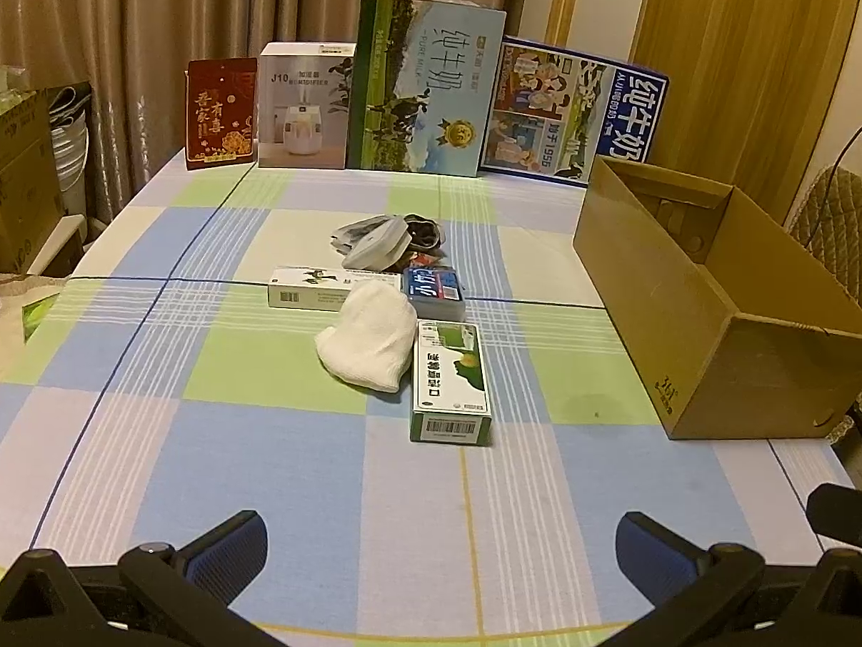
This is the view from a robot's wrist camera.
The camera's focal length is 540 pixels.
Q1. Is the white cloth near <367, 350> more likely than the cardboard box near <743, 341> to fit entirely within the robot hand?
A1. Yes.

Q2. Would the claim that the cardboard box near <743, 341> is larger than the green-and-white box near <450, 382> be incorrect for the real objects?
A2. No.

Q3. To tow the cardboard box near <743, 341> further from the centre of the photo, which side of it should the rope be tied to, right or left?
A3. Right.

